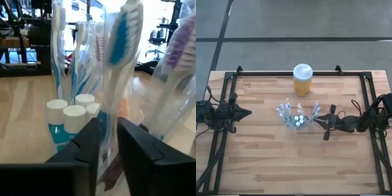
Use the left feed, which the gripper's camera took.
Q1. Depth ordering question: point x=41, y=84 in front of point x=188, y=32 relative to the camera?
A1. no

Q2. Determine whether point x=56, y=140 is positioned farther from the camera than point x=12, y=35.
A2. no

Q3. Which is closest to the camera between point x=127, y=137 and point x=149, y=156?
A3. point x=149, y=156

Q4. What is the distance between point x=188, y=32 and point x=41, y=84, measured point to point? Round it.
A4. 46 cm

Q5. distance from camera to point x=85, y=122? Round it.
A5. 17 cm

